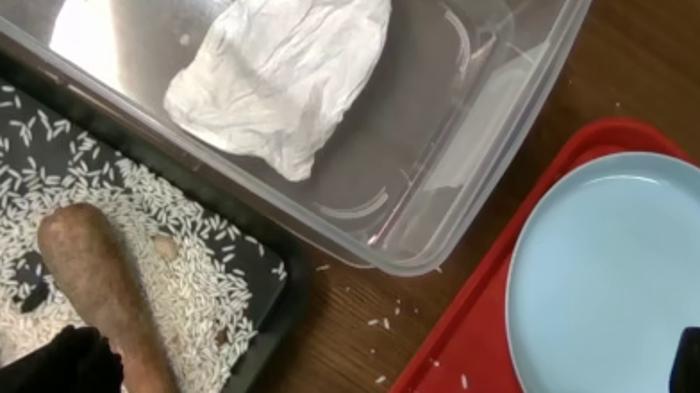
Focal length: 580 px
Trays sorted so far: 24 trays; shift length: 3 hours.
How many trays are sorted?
24 trays

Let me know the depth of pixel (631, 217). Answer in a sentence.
It's about 34.8cm away.

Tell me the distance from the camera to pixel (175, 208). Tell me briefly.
About 31.4cm from the camera.

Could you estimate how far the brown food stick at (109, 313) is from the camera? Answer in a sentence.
Its depth is about 28.0cm.

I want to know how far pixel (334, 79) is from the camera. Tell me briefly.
Approximately 30.0cm.

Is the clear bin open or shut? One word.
Open

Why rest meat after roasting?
To help it keep its juices

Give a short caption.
Rice tray, clear bin and blue plate on a table

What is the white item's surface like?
It is wrinkled and creased all over.

